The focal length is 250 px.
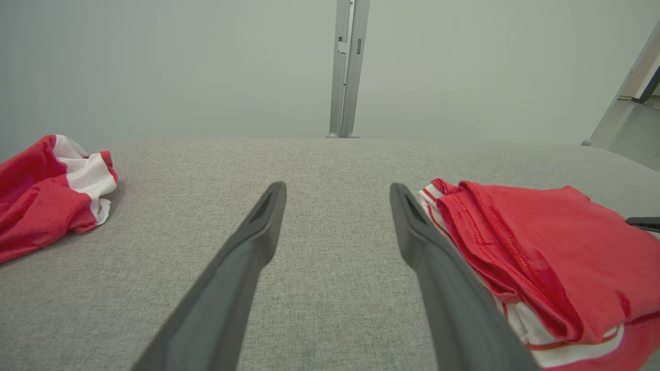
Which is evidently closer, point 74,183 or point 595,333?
point 595,333

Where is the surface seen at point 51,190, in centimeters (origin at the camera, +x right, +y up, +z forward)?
(-25.4, -1.3, 21.5)

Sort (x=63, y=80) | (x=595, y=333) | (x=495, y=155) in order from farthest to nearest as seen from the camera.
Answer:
1. (x=63, y=80)
2. (x=495, y=155)
3. (x=595, y=333)

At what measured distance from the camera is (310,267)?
0.687 ft

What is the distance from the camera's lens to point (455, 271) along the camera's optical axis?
66 mm

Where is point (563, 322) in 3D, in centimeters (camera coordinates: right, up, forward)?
(13.4, -8.4, 13.6)

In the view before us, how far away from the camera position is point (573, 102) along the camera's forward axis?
823mm

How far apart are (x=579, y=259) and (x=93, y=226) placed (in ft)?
1.37

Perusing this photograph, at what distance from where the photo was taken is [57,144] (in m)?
0.24

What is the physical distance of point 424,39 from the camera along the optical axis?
661 millimetres

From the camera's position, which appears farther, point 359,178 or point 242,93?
point 242,93

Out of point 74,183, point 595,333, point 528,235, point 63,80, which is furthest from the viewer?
point 63,80

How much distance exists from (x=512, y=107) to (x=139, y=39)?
1.08 m

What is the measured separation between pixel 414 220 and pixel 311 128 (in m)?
0.70

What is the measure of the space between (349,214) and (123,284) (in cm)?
20.1

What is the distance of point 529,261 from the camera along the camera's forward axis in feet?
0.57

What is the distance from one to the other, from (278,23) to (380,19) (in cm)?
25.5

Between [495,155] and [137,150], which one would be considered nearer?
[137,150]

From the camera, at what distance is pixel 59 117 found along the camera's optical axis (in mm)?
635

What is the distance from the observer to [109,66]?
0.59 m

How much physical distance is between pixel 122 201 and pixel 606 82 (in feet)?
4.33

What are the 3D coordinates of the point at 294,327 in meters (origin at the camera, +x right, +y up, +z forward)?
(-0.025, -0.105, 0.172)

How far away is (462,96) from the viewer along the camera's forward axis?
0.76 metres
